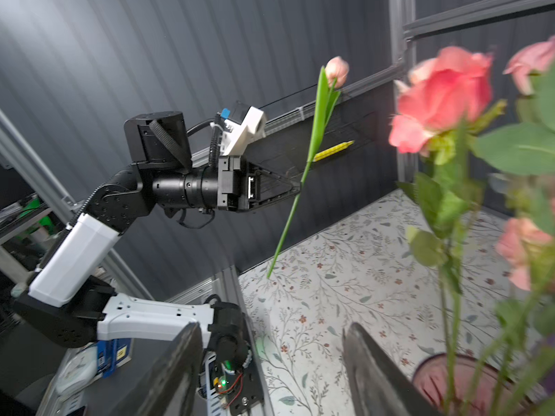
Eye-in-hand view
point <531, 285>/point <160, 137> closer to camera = point <531, 285>
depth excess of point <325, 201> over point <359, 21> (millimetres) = 204
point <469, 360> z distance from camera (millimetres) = 250
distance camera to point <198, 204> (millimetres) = 319
